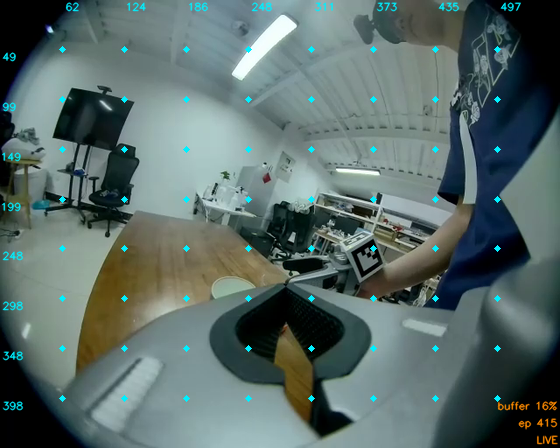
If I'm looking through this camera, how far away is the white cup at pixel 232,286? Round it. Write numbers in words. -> twenty-one centimetres
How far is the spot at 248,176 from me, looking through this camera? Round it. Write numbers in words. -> two hundred twenty-six centimetres
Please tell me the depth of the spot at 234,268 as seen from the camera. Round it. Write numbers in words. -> forty-five centimetres
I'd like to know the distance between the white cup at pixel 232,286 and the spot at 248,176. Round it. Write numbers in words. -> two hundred thirty centimetres
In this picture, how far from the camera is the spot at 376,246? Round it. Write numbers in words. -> twenty-one centimetres
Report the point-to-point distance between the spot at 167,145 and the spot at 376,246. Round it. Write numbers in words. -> two hundred seventy centimetres
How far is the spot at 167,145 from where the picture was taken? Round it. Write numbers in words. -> one hundred fifty-four centimetres
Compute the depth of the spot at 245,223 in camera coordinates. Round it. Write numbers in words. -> two hundred thirty-three centimetres
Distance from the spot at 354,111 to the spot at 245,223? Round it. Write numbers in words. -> two hundred seventy-one centimetres
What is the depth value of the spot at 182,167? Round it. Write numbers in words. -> one hundred eighty centimetres
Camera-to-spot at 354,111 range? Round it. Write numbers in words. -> one hundred sixty-four centimetres
